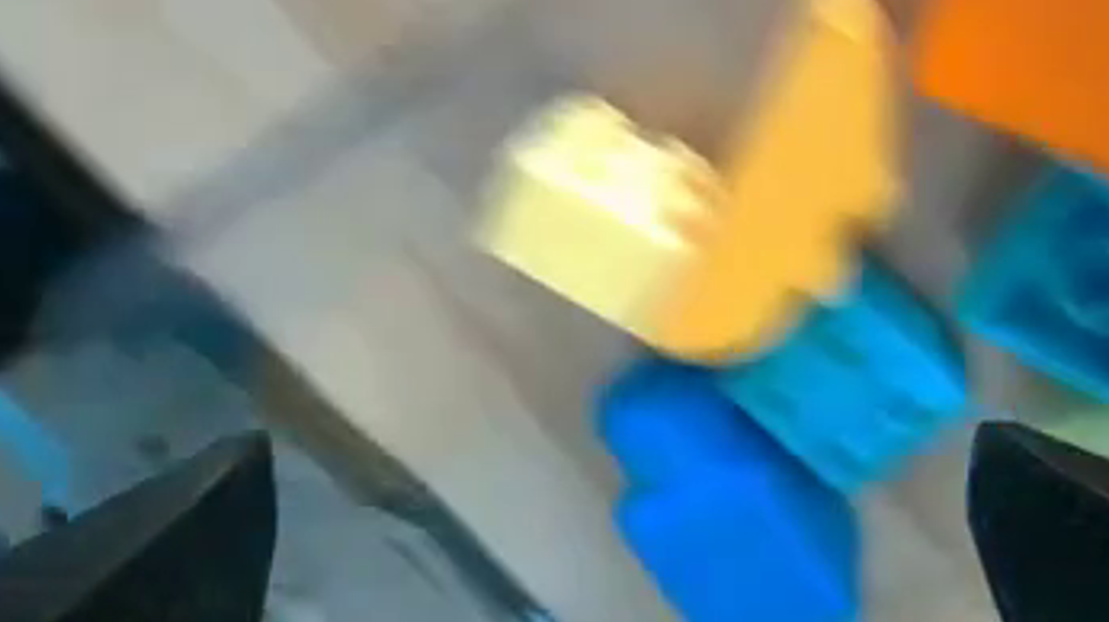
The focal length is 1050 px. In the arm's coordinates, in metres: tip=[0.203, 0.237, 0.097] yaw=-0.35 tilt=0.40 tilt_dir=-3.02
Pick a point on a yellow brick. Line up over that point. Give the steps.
Yellow brick: at (600, 203)
Where the gripper would land: (776, 220)
Offset right in the image ≈ -0.030 m
Offset up in the image ≈ -0.003 m
Image right, in the arm's axes = (cos(yaw), sin(yaw)) = (cos(-0.35), sin(-0.35)) = (0.939, -0.343)
Image up, in the arm's axes = (-sin(yaw), cos(yaw)) = (0.343, 0.939)
Move = offset right * image right + offset up * image up = -0.030 * (0.939, -0.343) + (-0.003) * (0.343, 0.939) = (-0.029, 0.007) m
New position = tip + move = (0.203, 0.237) + (-0.029, 0.007) = (0.174, 0.244) m
Distance to move = sqrt((-0.029)^2 + 0.007^2) = 0.030 m
Already lined up (within 0.02 m)? 0.030 >= 0.02, so no
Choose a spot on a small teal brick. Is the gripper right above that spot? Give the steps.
Small teal brick: at (857, 389)
Where the gripper would land: (776, 220)
Offset right in the image ≈ 0.016 m
Offset up in the image ≈ -0.033 m
Image right, in the arm's axes = (cos(yaw), sin(yaw)) = (cos(-0.35), sin(-0.35)) = (0.939, -0.343)
Image up, in the arm's axes = (-sin(yaw), cos(yaw)) = (0.343, 0.939)
Move = offset right * image right + offset up * image up = 0.016 * (0.939, -0.343) + (-0.033) * (0.343, 0.939) = (0.004, -0.036) m
New position = tip + move = (0.203, 0.237) + (0.004, -0.036) = (0.207, 0.201) m
Distance to move = sqrt(0.004^2 + (-0.036)^2) = 0.036 m
Lined up (within 0.02 m)? 0.036 >= 0.02, so no
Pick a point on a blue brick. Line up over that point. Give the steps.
Blue brick: at (1107, 280)
Where the gripper would land: (776, 220)
Offset right in the image ≈ 0.050 m
Offset up in the image ≈ -0.005 m
Image right, in the arm's axes = (cos(yaw), sin(yaw)) = (cos(-0.35), sin(-0.35)) = (0.939, -0.343)
Image up, in the arm's axes = (-sin(yaw), cos(yaw)) = (0.343, 0.939)
Move = offset right * image right + offset up * image up = 0.050 * (0.939, -0.343) + (-0.005) * (0.343, 0.939) = (0.045, -0.022) m
New position = tip + move = (0.203, 0.237) + (0.045, -0.022) = (0.248, 0.215) m
Distance to move = sqrt(0.045^2 + (-0.022)^2) = 0.050 m
Already lined up (within 0.02 m)? 0.050 >= 0.02, so no
